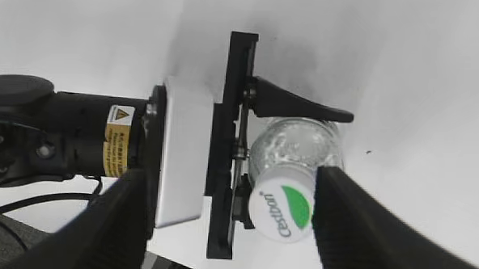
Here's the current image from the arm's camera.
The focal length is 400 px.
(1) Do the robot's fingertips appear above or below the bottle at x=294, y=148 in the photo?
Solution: In the photo, the robot's fingertips are below the bottle at x=294, y=148.
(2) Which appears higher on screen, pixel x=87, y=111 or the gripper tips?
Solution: In the frame, pixel x=87, y=111 appears higher than the gripper tips.
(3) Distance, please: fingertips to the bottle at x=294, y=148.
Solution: The separation between the fingertips and the bottle at x=294, y=148 measures 119 mm.
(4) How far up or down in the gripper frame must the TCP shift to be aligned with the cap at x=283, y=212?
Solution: For the arm to point straight at the cap at x=283, y=212, its up/down shift in the gripper's own frame is 39 mm down.
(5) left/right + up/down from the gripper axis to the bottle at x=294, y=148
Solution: To line the gripper up with the bottle at x=294, y=148 in its own frame, it should move 39 mm right and 42 mm down.
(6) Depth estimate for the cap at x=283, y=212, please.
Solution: Judging by eye, the cap at x=283, y=212 is 176 mm from the camera.
